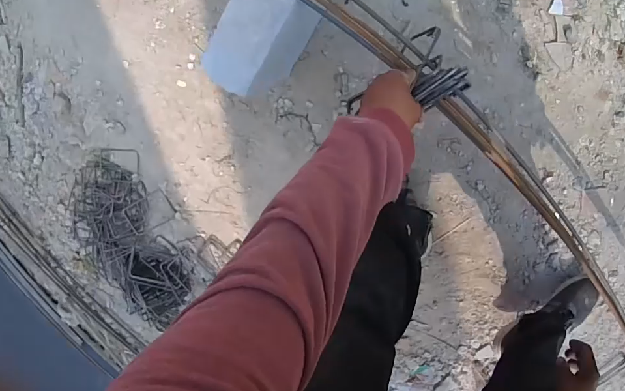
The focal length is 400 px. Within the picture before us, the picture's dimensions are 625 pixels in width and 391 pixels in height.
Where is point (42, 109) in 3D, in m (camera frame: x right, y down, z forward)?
(-0.854, -0.271, 1.051)

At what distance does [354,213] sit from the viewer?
31.5 centimetres

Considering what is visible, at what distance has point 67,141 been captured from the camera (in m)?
1.068

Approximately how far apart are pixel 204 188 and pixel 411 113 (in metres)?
0.654

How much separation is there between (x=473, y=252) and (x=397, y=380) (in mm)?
475

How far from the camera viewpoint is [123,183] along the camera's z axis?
1.047m

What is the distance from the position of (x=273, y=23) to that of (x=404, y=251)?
1.414 ft

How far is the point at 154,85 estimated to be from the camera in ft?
2.947

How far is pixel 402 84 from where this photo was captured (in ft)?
1.497

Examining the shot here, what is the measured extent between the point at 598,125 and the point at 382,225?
0.520 m

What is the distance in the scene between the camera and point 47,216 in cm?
121.1

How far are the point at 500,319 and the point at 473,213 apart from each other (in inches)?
12.53

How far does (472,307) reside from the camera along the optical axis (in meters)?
0.924

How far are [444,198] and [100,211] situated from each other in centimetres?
96.1

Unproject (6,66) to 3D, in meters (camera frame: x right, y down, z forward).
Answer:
(-1.048, -0.444, 1.039)

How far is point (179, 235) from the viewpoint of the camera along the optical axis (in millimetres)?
1077

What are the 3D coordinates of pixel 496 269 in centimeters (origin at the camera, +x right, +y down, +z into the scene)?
(43.8, 17.5, 85.9)

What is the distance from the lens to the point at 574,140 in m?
0.697
